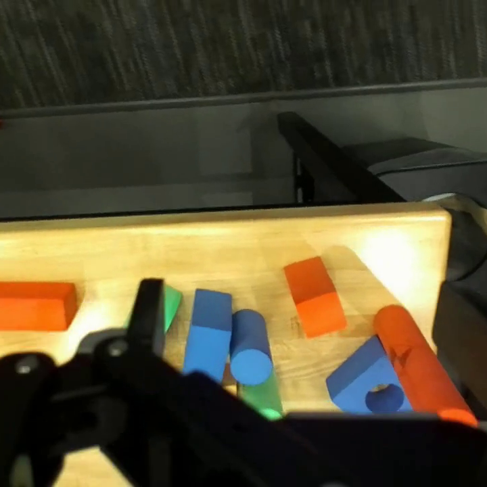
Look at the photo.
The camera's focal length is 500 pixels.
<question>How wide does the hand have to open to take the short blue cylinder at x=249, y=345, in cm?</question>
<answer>Around 3.5 centimetres across.</answer>
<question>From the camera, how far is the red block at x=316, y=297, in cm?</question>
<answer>The depth is 41.5 centimetres.</answer>
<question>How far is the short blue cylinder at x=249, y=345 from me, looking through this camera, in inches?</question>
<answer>It's roughly 17.4 inches from the lens.</answer>
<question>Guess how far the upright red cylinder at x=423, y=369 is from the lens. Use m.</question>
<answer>0.402 metres, roughly.</answer>
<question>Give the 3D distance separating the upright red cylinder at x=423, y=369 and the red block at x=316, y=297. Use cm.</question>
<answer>Estimated: 10.2 centimetres.</answer>
